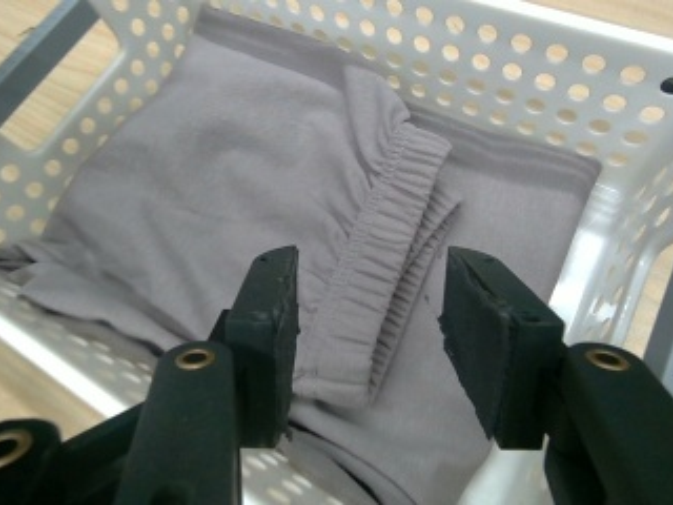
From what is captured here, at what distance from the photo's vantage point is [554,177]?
23.3 cm

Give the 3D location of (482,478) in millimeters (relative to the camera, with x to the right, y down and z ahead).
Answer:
(62, 96, 193)

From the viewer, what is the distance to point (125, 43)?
25.4cm

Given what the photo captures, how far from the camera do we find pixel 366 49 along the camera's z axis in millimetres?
245

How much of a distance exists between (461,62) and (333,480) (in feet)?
0.654

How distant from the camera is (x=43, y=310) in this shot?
0.201 m

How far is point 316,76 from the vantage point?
0.260 m

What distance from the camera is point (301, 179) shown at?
242 millimetres

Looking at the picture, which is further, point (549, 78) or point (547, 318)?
point (549, 78)

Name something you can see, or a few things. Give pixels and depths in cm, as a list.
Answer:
- elastic waistband [390,226]: 21.2 cm
- basket [623,81]: 18.9 cm

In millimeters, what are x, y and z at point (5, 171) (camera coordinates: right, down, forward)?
(-165, -40, 225)

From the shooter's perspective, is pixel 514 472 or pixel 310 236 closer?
pixel 514 472

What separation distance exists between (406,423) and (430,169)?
0.117m

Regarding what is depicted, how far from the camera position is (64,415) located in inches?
8.95

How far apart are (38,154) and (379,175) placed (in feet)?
0.584

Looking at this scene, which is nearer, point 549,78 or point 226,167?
point 549,78

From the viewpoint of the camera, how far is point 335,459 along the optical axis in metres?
0.195

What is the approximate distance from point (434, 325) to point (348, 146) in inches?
3.96
